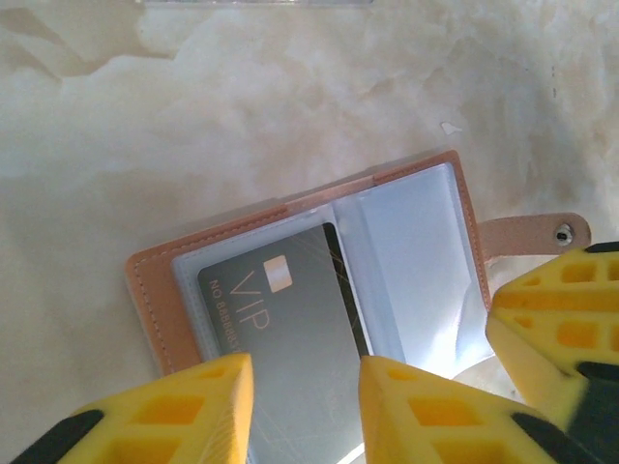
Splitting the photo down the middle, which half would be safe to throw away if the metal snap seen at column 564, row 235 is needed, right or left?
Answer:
Left
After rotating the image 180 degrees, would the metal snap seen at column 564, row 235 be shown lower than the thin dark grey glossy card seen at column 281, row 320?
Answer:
Yes
